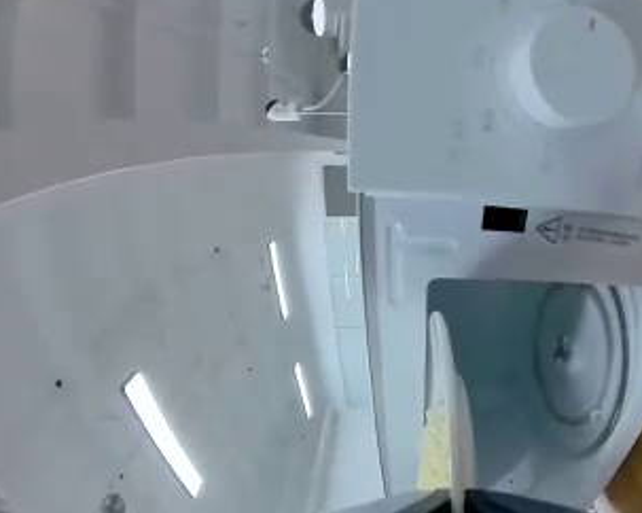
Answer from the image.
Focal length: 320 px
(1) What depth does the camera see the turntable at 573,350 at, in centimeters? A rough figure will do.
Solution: Roughly 25cm from the viewpoint.
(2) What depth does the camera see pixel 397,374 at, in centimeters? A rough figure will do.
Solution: Roughly 18cm from the viewpoint.
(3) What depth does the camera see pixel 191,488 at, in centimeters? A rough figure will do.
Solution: Roughly 243cm from the viewpoint.
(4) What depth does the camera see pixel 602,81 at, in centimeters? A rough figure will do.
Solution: Roughly 7cm from the viewpoint.
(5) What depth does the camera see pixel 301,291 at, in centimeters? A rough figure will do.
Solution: Roughly 555cm from the viewpoint.
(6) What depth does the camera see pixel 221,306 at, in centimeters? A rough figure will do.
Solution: Roughly 436cm from the viewpoint.
